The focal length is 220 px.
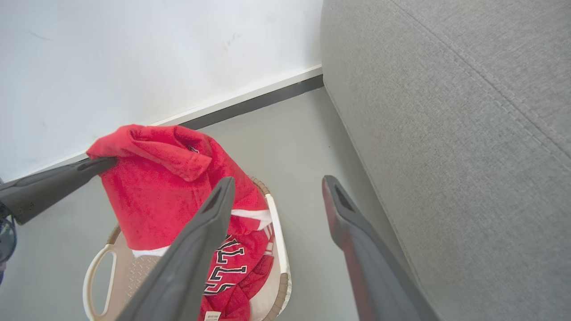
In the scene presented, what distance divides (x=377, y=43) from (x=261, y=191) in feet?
0.828

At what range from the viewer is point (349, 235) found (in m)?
0.081

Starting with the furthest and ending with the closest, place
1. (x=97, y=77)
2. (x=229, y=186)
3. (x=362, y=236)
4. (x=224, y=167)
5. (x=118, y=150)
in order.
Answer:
(x=97, y=77)
(x=224, y=167)
(x=118, y=150)
(x=229, y=186)
(x=362, y=236)

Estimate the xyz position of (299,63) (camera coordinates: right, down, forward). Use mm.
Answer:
(35, -295, 566)

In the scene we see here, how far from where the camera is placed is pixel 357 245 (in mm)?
76

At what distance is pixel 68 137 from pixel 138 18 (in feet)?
1.391

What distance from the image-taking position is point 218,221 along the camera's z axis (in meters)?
0.088

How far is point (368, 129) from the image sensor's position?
289 millimetres

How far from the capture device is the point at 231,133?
639 mm

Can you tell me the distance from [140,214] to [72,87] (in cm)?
52.5

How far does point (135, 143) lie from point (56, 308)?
622mm

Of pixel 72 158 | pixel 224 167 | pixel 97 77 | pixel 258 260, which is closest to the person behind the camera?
pixel 224 167

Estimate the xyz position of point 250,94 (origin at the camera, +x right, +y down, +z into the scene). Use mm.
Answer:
(-97, -229, 606)

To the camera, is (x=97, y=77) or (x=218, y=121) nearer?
(x=97, y=77)

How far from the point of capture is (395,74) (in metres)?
0.218

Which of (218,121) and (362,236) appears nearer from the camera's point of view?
(362,236)

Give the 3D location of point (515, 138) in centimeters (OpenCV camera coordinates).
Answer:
(14.4, -2.4, 13.1)

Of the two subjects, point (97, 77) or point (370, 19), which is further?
point (97, 77)

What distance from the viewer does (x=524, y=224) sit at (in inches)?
4.99

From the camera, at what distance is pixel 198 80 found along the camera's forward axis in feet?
1.811

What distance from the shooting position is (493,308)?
0.154 meters

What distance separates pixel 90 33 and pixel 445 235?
0.682m

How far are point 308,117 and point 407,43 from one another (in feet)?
1.298
